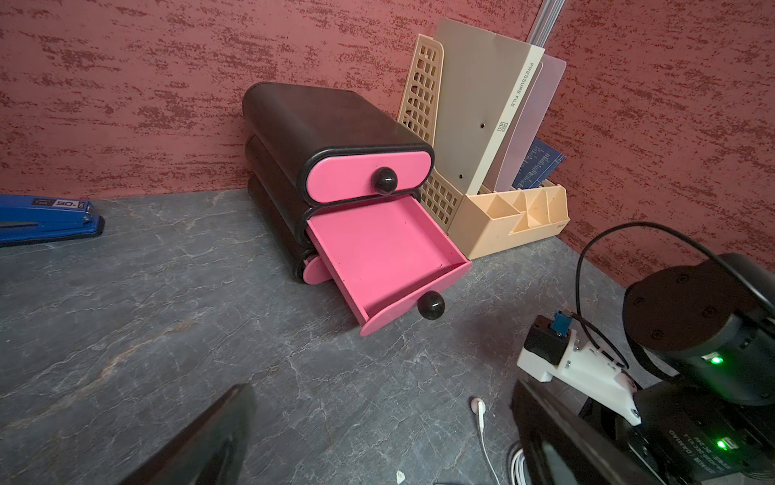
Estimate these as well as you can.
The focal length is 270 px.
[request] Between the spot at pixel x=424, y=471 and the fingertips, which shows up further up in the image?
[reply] The fingertips.
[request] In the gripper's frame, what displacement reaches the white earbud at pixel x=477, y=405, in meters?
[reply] 0.103 meters right; 0.200 meters down; 0.129 meters forward.
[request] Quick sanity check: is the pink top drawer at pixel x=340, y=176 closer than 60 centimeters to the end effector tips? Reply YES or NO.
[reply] YES.
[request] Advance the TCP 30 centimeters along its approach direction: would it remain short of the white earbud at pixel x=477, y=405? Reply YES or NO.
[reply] NO.
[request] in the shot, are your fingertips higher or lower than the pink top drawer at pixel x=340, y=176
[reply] Lower.
